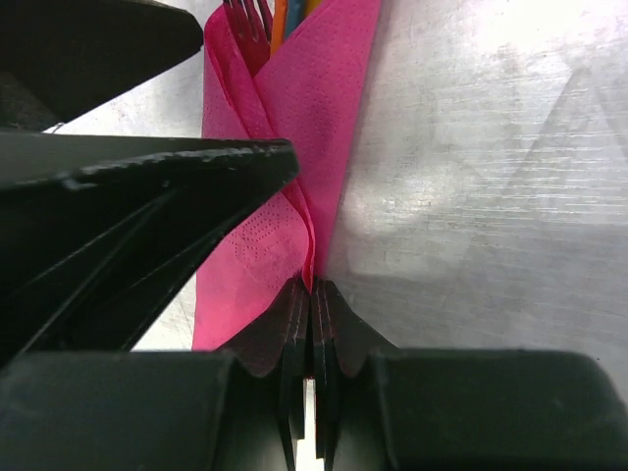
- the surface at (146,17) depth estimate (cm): 12.6
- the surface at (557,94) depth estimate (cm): 8.5
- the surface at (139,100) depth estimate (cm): 19.6
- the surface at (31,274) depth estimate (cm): 7.5
